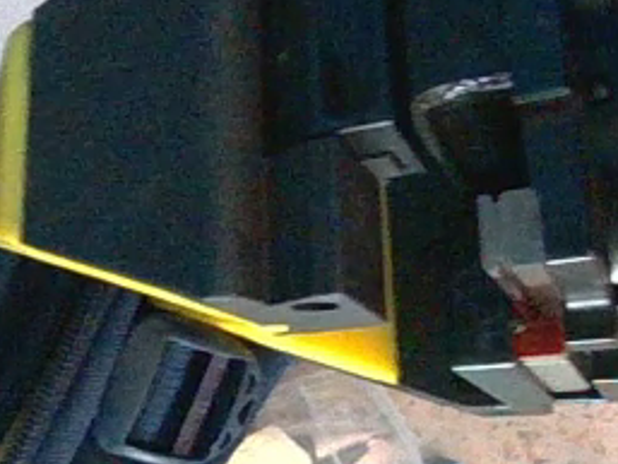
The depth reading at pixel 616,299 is 0.137 m.
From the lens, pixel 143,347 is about 0.207 m away.
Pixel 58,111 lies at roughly 0.130 m from the camera.
